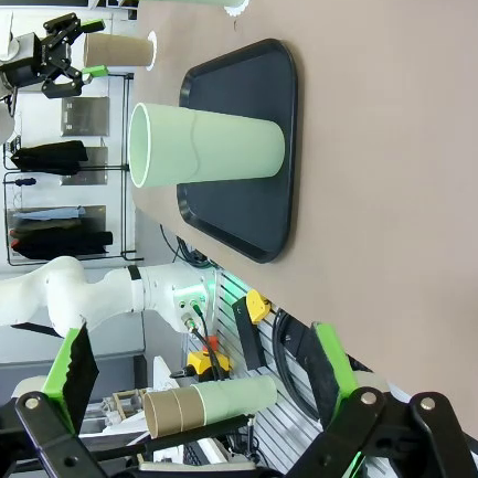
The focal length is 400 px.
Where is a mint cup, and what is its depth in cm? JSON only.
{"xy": [179, 146], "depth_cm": 37.4}
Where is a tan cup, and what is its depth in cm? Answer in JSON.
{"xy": [105, 50], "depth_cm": 83.1}
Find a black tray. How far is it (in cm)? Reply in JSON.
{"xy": [252, 81], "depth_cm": 48.2}
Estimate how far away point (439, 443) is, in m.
0.076
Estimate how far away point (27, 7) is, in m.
3.658
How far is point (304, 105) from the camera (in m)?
0.398
